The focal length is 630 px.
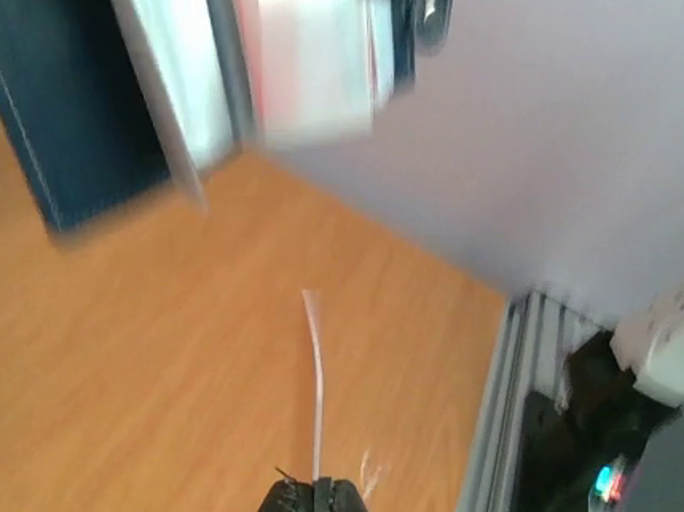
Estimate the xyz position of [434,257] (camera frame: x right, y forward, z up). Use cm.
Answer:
(11.3, 77.8, -0.3)

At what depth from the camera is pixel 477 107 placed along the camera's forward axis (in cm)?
76.9

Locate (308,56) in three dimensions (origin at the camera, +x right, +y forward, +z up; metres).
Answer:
(-0.011, 0.203, 0.064)

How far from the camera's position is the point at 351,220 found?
30.05 inches

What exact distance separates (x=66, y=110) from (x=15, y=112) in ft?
0.046

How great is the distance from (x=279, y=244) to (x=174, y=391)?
237mm

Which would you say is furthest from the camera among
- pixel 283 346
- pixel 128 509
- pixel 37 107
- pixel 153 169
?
pixel 283 346

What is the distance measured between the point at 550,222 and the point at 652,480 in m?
0.329

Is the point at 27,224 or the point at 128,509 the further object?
the point at 27,224

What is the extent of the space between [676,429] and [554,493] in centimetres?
25.8

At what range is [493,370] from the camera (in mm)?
656

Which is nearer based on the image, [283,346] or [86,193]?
[86,193]

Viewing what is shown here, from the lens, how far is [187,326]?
52.9 centimetres

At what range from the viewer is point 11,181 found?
1.881ft

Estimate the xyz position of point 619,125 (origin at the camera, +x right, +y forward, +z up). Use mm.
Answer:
(314, 733, 148)

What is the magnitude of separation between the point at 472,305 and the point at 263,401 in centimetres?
32.1

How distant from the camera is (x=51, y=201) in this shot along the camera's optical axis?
168 mm

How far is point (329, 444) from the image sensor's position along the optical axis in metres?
0.495

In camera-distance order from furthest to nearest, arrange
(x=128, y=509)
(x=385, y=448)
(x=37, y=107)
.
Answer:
(x=385, y=448), (x=128, y=509), (x=37, y=107)

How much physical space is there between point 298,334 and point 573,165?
1.353 feet

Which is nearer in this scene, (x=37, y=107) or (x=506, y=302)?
(x=37, y=107)

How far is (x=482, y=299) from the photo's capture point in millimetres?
752

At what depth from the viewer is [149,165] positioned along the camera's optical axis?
0.627 ft
